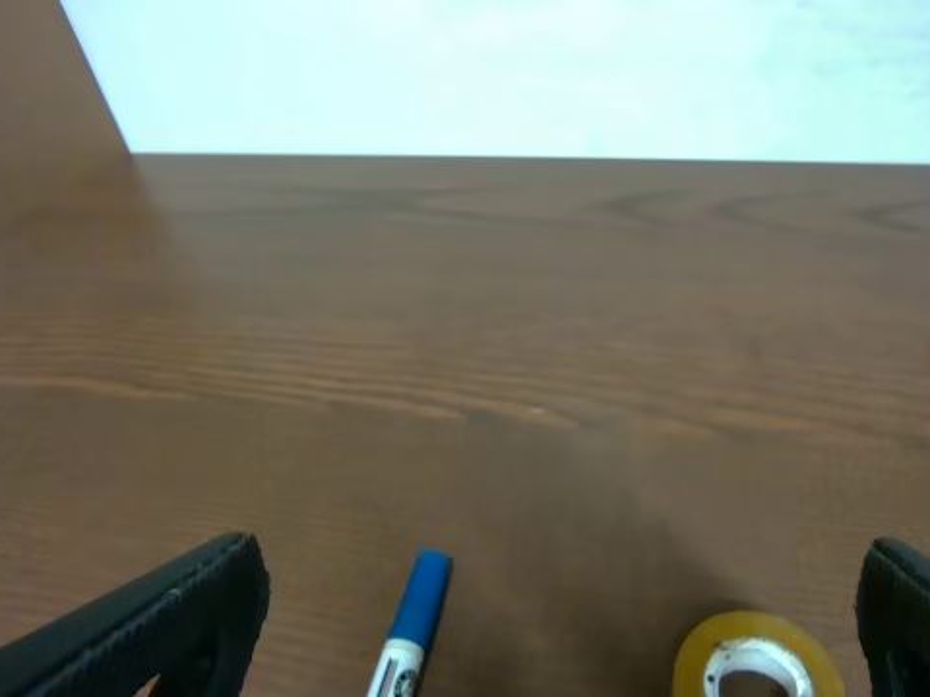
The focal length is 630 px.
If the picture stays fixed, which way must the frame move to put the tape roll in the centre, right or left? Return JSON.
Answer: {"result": "right"}
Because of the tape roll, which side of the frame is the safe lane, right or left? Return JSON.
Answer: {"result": "left"}
